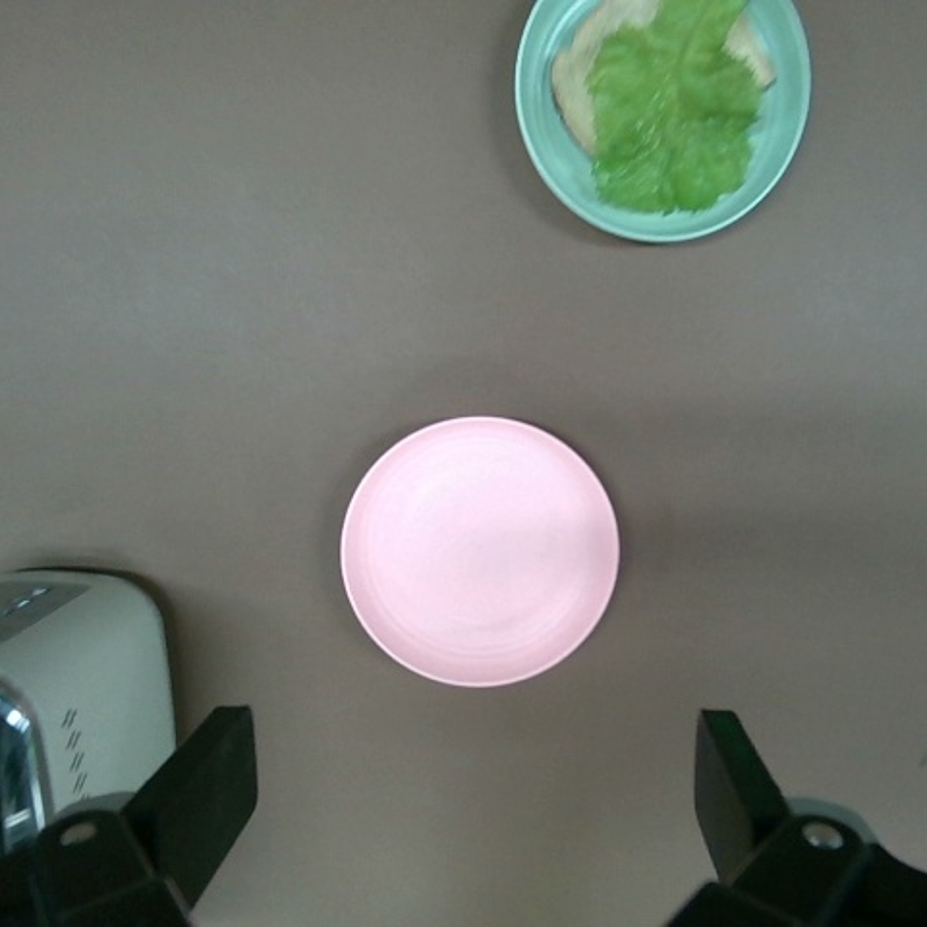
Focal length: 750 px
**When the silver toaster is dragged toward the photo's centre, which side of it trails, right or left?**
left

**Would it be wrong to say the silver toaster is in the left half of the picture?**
no

